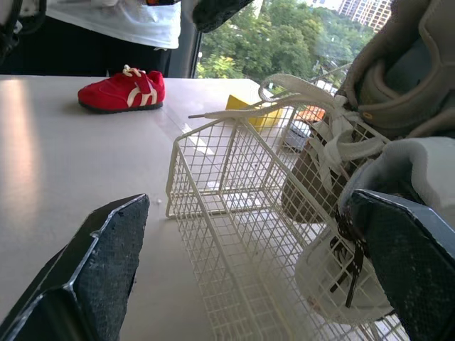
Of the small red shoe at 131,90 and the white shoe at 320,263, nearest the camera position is the white shoe.
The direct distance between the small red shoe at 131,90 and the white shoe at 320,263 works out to 44.6cm.
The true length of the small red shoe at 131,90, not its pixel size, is 15.0cm.
